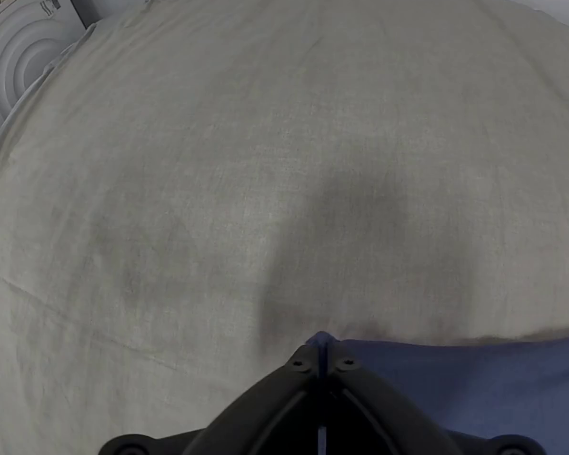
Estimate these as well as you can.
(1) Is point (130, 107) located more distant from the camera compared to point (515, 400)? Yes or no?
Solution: yes
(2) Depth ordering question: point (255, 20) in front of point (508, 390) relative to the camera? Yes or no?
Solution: no
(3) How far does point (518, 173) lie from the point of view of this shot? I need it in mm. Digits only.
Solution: 136
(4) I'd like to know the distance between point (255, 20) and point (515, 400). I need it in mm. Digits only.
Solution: 463
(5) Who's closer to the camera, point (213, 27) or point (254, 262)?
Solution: point (254, 262)
